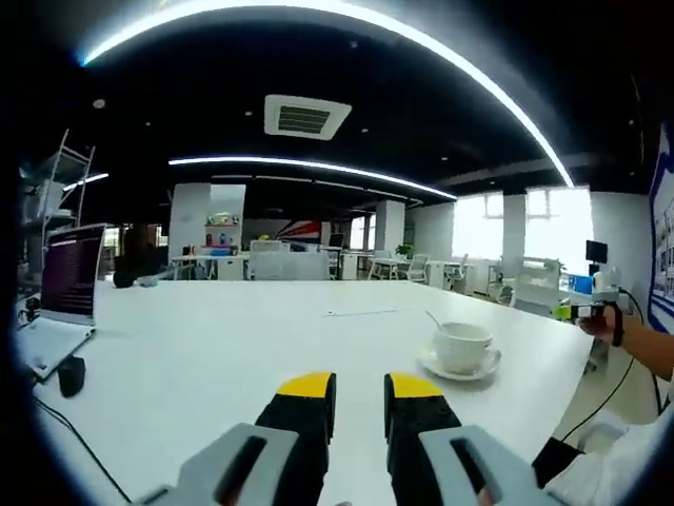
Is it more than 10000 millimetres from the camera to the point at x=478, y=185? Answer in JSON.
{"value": false}

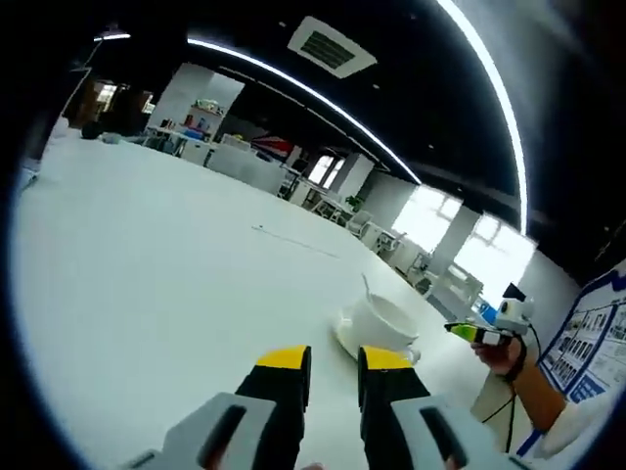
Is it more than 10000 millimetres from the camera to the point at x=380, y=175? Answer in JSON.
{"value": false}

